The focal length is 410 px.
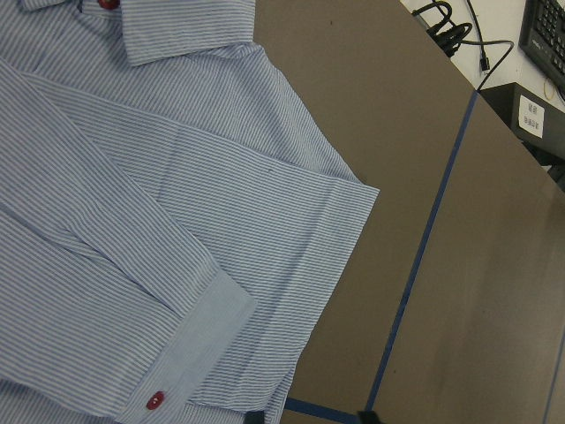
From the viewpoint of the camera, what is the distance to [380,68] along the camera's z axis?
40.9 cm

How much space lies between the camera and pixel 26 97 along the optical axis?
0.794 ft

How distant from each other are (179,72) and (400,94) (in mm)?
238

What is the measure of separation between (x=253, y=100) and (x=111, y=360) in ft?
0.70

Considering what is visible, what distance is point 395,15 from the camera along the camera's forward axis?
420 millimetres

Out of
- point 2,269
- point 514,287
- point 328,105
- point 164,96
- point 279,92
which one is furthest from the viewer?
point 514,287

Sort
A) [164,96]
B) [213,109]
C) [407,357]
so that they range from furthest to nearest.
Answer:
1. [407,357]
2. [213,109]
3. [164,96]

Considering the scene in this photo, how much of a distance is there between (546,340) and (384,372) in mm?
368

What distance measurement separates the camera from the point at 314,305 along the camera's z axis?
0.35 m

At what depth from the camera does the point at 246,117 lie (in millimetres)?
330

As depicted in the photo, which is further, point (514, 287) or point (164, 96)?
point (514, 287)

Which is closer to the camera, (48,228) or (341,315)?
(48,228)

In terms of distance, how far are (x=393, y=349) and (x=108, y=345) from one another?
292mm

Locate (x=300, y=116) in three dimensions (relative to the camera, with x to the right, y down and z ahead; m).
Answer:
(0.015, -0.085, 0.355)

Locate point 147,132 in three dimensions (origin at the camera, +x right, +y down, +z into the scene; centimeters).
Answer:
(-9.2, -5.6, 28.0)

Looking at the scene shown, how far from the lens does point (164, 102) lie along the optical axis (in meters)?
0.29

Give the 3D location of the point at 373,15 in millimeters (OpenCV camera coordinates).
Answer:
(89, -195, 402)

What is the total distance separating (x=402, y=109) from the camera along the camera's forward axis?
1.410ft

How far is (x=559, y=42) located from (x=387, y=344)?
0.76m

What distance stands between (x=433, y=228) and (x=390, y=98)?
0.15 metres

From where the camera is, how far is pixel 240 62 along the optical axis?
0.32m

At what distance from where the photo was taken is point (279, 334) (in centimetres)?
33.6
